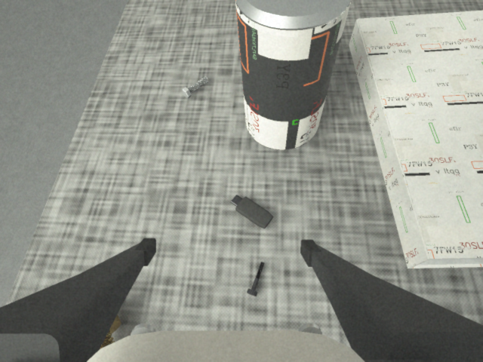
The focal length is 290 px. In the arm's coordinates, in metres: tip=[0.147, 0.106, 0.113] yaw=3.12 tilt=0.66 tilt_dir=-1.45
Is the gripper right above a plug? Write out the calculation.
Plug: at (252, 211)
Where the gripper would land, going straight down: (240, 273)
Offset right in the picture: about 0.010 m
Offset up in the picture: about 0.045 m
Picture right, in the arm's axes = (cos(yaw), sin(yaw)) = (cos(3.12), sin(3.12)) = (-1.000, 0.022)
Picture up, in the arm's axes = (-sin(yaw), cos(yaw)) = (-0.022, -1.000)
Move = offset right * picture right + offset up * picture up = 0.010 * (-1.000, 0.022) + 0.045 * (-0.022, -1.000) = (-0.011, -0.045) m
Goal = tip + move = (0.147, 0.106) + (-0.011, -0.045) = (0.136, 0.061) m
Distance to move = sqrt((-0.011)^2 + (-0.045)^2) = 0.046 m
Lined up (within 0.02 m)? 0.046 >= 0.02, so no
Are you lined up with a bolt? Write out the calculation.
Bolt: at (256, 281)
Where the gripper would land, going straight down: (240, 273)
Offset right in the picture: about 0.012 m
Offset up in the picture: about -0.007 m
Picture right, in the arm's axes = (cos(yaw), sin(yaw)) = (cos(3.12), sin(3.12)) = (-1.000, 0.022)
Picture up, in the arm's axes = (-sin(yaw), cos(yaw)) = (-0.022, -1.000)
Move = offset right * picture right + offset up * picture up = 0.012 * (-1.000, 0.022) + (-0.007) * (-0.022, -1.000) = (-0.012, 0.007) m
Goal = tip + move = (0.147, 0.106) + (-0.012, 0.007) = (0.135, 0.113) m
Distance to move = sqrt((-0.012)^2 + 0.007^2) = 0.014 m
Lined up (within 0.02 m)? 0.014 < 0.02, so yes
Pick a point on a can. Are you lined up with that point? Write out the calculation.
Can: at (287, 65)
Where the gripper would land, going straight down: (240, 273)
Offset right in the picture: about 0.036 m
Offset up in the picture: about 0.102 m
Picture right, in the arm's axes = (cos(yaw), sin(yaw)) = (cos(3.12), sin(3.12)) = (-1.000, 0.022)
Picture up, in the arm's axes = (-sin(yaw), cos(yaw)) = (-0.022, -1.000)
Move = offset right * picture right + offset up * picture up = 0.036 * (-1.000, 0.022) + 0.102 * (-0.022, -1.000) = (-0.038, -0.101) m
Goal = tip + move = (0.147, 0.106) + (-0.038, -0.101) = (0.109, 0.005) m
Distance to move = sqrt((-0.038)^2 + (-0.101)^2) = 0.108 m
Lined up (within 0.02 m)? 0.108 >= 0.02, so no
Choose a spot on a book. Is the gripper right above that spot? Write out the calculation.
Book: at (428, 129)
Where the gripper would land, going straight down: (240, 273)
Offset right in the picture: about 0.146 m
Offset up in the picture: about 0.099 m
Picture right, in the arm's axes = (cos(yaw), sin(yaw)) = (cos(3.12), sin(3.12)) = (-1.000, 0.022)
Picture up, in the arm's axes = (-sin(yaw), cos(yaw)) = (-0.022, -1.000)
Move = offset right * picture right + offset up * picture up = 0.146 * (-1.000, 0.022) + 0.099 * (-0.022, -1.000) = (-0.148, -0.096) m
Goal = tip + move = (0.147, 0.106) + (-0.148, -0.096) = (-0.001, 0.010) m
Distance to move = sqrt((-0.148)^2 + (-0.096)^2) = 0.176 m
Lined up (within 0.02 m)? 0.176 >= 0.02, so no
